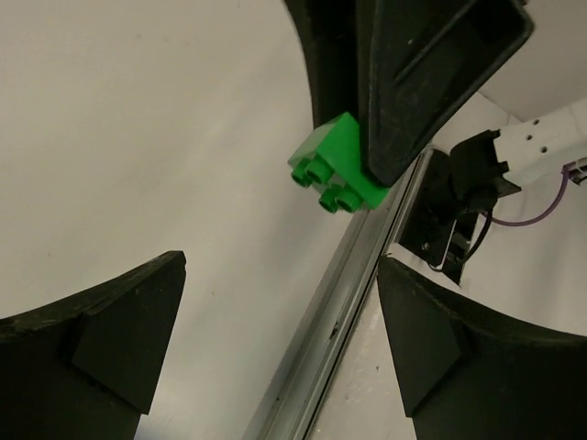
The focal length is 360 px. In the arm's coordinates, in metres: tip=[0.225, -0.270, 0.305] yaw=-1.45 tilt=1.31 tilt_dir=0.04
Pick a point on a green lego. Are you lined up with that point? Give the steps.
Green lego: pixel (325, 164)
Where the gripper would land if lowered straight down: (210, 337)
Error right in the image ≈ 0.006 m
Error up in the image ≈ 0.026 m
Image right, in the arm's axes = (cos(yaw), sin(yaw)) = (cos(-1.45), sin(-1.45)) = (0.121, -0.993)
Image up, in the arm's axes = (-sin(yaw), cos(yaw)) = (0.993, 0.121)
Move = error right * image right + error up * image up = 0.006 * (0.121, -0.993) + 0.026 * (0.993, 0.121) = (0.027, -0.003) m
Target = tip + move = (0.225, -0.270) + (0.027, -0.003) = (0.252, -0.273) m
Length of the move = sqrt(0.027^2 + (-0.003)^2) = 0.027 m
Lined up (within 0.02 m)? 0.027 >= 0.02, so no
